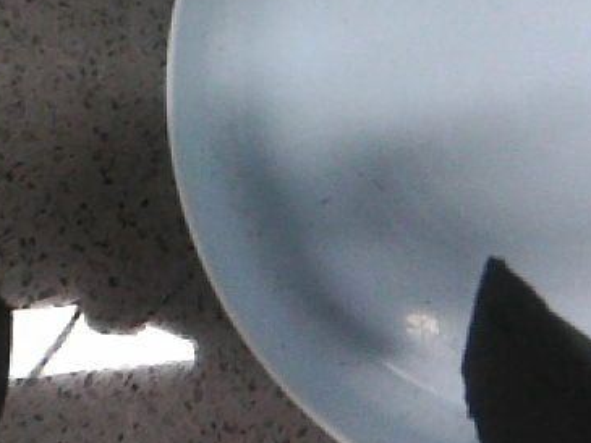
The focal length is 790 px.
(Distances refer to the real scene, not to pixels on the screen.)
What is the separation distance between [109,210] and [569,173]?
4.17 inches

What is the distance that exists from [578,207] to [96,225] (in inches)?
4.36

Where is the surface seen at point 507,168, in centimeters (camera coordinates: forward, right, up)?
(18.6, 4.8, 1.2)

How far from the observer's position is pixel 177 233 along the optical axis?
184 mm

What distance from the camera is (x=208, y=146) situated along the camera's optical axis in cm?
17.2

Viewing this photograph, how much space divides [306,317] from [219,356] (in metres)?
0.023

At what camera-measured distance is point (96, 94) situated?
0.180 meters

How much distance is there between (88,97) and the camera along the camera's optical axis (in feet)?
0.591

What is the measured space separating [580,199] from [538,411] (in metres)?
0.102

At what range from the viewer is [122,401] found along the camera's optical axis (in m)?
0.187

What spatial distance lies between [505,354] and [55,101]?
12.0cm

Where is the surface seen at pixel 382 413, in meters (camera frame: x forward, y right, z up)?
(0.177, 0.019, -0.041)

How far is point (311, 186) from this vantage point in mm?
185

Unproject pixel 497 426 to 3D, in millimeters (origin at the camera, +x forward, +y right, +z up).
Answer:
(107, 26, -26)

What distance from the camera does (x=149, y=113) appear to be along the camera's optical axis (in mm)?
181

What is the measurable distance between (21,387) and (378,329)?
0.274ft

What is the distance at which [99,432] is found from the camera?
0.613 feet

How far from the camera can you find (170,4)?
180 millimetres
